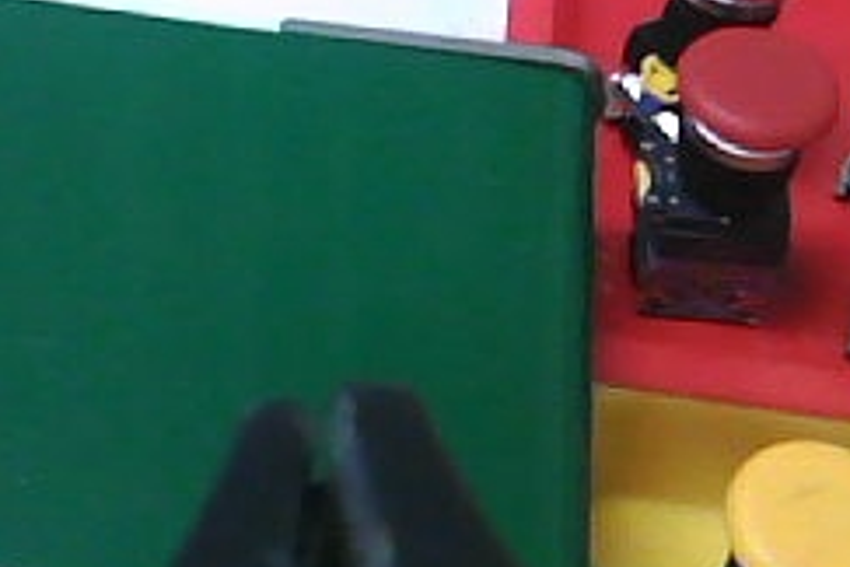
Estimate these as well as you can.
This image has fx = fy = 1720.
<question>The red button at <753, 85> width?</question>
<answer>3.6cm.</answer>
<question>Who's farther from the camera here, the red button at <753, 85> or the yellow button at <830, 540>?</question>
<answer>The red button.</answer>
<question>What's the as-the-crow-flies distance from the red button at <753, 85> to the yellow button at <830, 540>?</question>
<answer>11.4cm.</answer>
